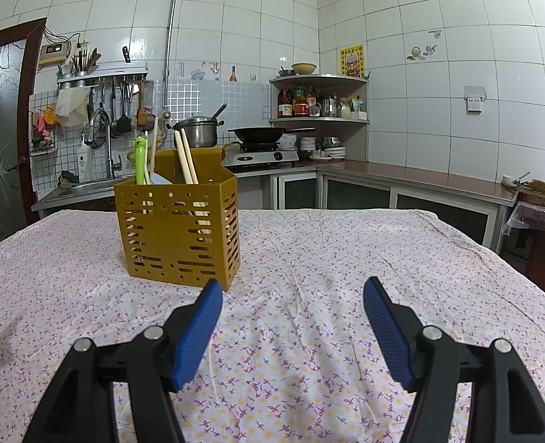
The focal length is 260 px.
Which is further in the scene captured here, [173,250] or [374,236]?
[374,236]

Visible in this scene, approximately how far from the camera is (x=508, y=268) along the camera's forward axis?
0.287m

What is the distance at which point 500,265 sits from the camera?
296 millimetres

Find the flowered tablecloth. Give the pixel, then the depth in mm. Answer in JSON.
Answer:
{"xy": [333, 256], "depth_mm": 398}

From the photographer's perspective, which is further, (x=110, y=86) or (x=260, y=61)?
(x=260, y=61)

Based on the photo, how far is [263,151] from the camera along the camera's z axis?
1468 mm

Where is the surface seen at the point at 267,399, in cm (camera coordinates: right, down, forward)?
(-0.6, 13.4, 16.5)

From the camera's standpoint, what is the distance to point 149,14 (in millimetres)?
1194

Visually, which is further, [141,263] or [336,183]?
[336,183]

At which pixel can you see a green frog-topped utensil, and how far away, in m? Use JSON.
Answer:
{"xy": [140, 159], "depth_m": 0.347}

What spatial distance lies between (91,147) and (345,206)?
5.136 feet

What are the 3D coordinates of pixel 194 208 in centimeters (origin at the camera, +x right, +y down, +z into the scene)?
(-8.9, -1.5, 29.3)

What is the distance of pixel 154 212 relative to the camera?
30.1 cm

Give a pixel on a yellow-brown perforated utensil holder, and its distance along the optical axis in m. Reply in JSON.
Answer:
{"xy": [182, 230], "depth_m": 0.303}

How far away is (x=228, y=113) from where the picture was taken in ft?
5.703

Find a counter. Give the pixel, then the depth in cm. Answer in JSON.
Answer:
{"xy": [440, 183], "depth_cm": 98.0}

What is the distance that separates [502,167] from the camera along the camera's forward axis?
3.420 ft

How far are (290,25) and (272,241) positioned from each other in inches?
84.90

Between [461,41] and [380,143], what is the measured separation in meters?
0.987

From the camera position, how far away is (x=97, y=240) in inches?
17.25

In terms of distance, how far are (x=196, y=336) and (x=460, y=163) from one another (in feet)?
5.620
